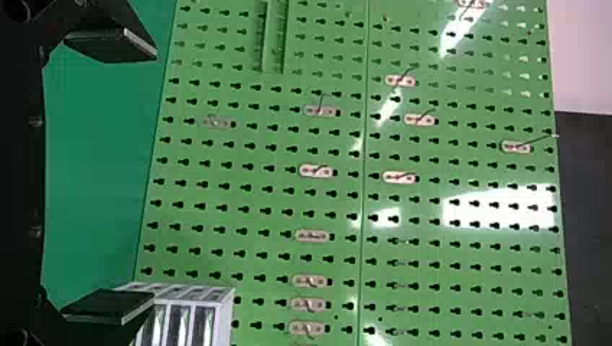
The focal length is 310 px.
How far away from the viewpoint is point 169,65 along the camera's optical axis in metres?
0.763

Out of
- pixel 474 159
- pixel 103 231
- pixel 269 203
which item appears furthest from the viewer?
pixel 474 159

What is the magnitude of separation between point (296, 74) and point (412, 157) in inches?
13.95

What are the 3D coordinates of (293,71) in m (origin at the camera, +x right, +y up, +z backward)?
(-0.029, 0.261, -0.781)

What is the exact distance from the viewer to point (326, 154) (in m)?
0.747

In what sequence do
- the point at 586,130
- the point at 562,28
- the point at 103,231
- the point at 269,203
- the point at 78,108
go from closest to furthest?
the point at 78,108 → the point at 103,231 → the point at 269,203 → the point at 586,130 → the point at 562,28

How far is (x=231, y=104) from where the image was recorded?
2.500 feet

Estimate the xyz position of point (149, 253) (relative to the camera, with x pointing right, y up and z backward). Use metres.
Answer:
(-0.345, -0.173, -0.686)

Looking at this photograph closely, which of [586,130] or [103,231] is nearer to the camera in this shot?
[103,231]

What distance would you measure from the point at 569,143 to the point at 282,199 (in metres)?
0.812

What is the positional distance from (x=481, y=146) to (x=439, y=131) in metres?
0.111

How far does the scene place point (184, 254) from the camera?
691 mm

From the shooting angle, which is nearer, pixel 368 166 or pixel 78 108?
pixel 78 108

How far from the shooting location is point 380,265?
2.336 ft

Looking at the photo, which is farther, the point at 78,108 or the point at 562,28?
the point at 562,28

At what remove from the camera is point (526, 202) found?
75.5 cm

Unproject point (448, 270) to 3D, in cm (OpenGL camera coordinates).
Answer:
(33.2, -22.1, -71.9)

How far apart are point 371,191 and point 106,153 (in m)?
0.549

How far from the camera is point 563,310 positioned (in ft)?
2.363

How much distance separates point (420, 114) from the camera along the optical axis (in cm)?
78.0

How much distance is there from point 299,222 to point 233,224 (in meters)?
0.151

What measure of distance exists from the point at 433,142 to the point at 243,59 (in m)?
0.521

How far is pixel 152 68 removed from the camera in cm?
69.3
